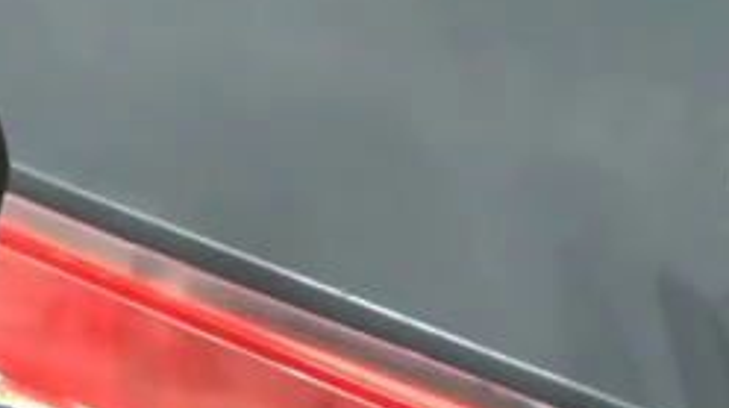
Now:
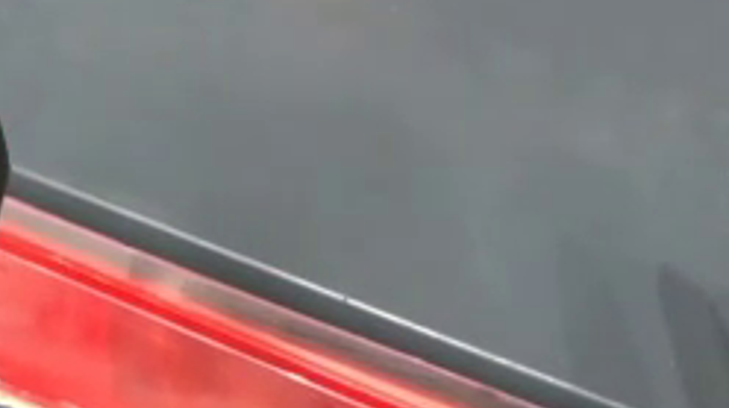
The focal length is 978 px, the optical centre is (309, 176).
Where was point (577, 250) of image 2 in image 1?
[575, 248]
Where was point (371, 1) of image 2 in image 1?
[371, 2]
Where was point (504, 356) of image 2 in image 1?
[502, 352]
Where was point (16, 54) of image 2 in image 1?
[19, 54]
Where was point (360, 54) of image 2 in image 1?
[360, 54]
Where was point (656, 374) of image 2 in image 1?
[653, 369]
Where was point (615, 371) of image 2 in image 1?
[612, 366]
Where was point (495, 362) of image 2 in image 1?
[493, 358]
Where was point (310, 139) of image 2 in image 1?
[310, 138]
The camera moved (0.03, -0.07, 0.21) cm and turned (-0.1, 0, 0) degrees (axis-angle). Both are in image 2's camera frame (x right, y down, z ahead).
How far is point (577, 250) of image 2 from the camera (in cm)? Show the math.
Same point in image 1: (575, 248)
Lens distortion: small
With the camera's turn undone = (575, 248) rotated by (0.1, 0, 0) degrees = (575, 246)
Parallax in y = 246 − 250 = -4 px, too small to triangulate
Depth ≈ 17.1 cm
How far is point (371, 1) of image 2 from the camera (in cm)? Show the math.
Same point in image 1: (371, 2)
Lens distortion: small
With the camera's turn undone = (371, 2) rotated by (0.1, 0, 0) degrees = (371, 0)
Parallax in y = 0 − 1 = -1 px, too small to triangulate
Depth ≈ 21.2 cm
